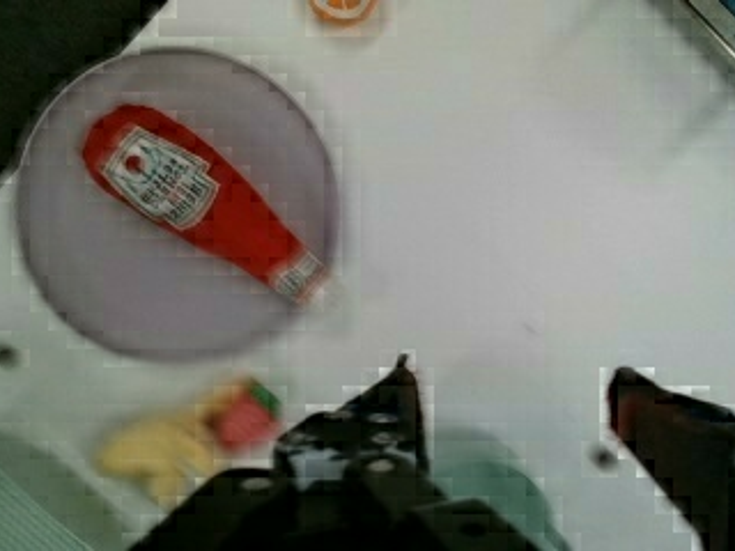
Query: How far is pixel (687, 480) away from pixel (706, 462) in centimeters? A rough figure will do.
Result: Approx. 1 centimeter.
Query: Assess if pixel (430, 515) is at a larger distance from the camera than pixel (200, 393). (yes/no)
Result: No.
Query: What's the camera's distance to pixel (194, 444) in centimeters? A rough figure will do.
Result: Approx. 54 centimeters.
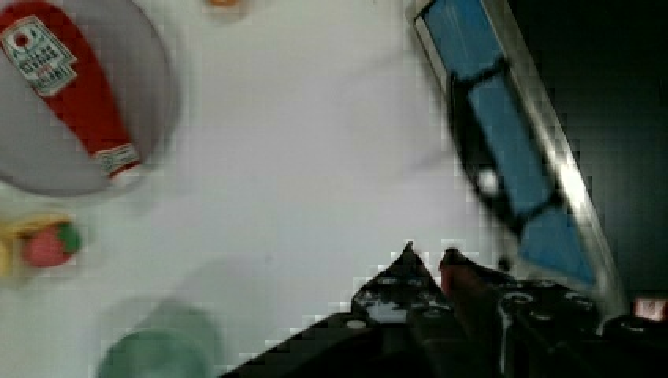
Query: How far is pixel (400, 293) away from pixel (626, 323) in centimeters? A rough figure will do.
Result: Approx. 5 centimeters.
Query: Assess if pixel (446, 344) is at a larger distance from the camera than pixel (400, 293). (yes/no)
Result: No.
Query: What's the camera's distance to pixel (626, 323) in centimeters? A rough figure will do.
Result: Approx. 11 centimeters.
